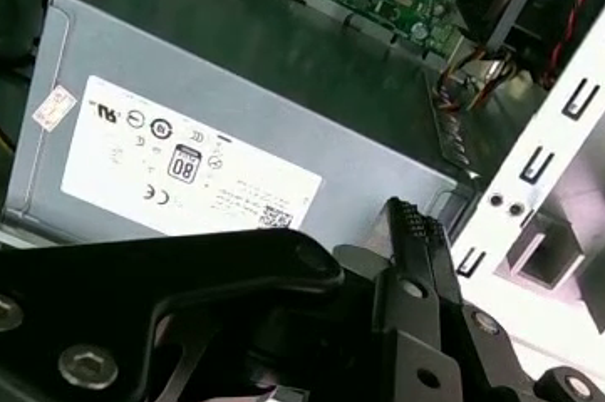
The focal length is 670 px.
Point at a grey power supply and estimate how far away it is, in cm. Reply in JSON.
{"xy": [198, 104], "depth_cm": 20.4}
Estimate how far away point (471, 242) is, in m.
0.210
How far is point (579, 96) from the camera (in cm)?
18.3
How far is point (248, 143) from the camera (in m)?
0.210
